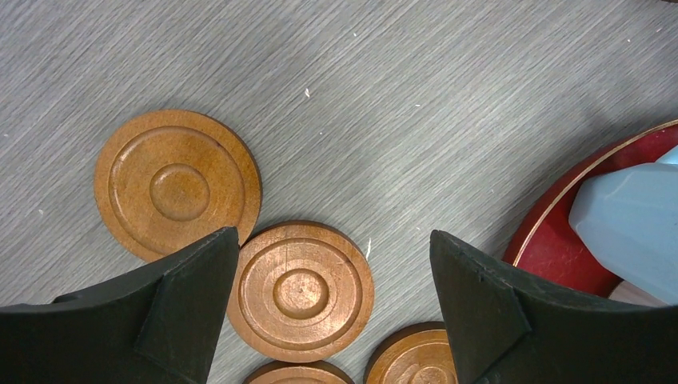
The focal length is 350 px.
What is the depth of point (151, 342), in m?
0.08
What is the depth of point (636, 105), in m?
0.25
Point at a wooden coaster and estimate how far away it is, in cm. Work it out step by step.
Location: (177, 182)
Endpoints: (95, 197), (256, 166)
Span in pixels = √((256 − 95)² + (197 − 166)²) = 164 px
Physical span ≈ 10.9 cm
Distance from the camera = focal length × physical span / span in pixels = 350 × 10.9 / 164 = 23.3 cm
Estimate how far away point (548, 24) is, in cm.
23.2
